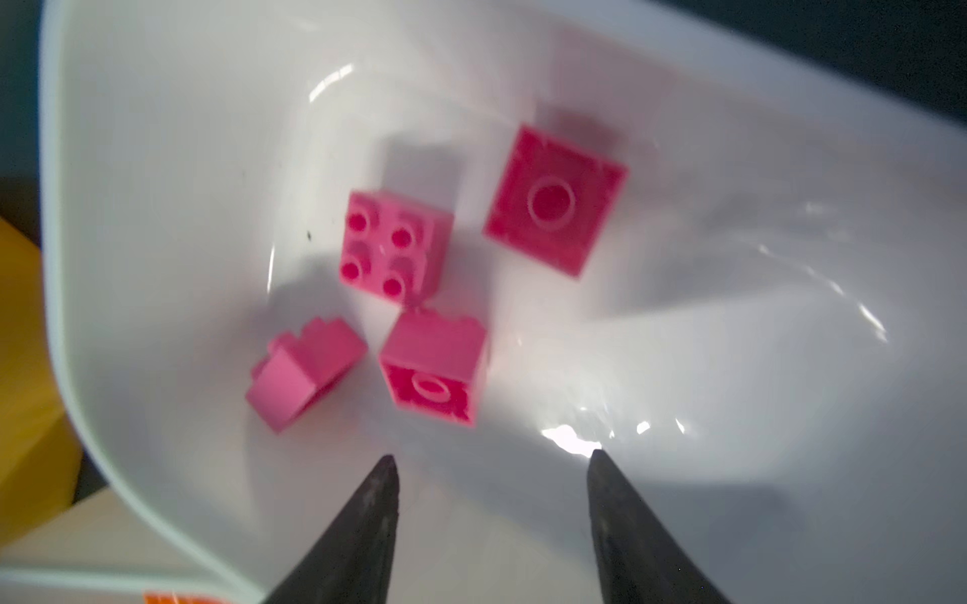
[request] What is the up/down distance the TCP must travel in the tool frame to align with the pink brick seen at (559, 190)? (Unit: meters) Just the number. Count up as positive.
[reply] 0.066
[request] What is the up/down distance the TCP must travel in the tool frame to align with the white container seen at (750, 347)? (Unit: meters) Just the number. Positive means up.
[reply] 0.019
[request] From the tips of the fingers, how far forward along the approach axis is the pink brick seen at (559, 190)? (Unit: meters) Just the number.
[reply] 0.032
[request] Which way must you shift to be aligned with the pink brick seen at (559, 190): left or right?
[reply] right
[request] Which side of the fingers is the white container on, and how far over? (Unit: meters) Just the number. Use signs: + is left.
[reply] -0.088
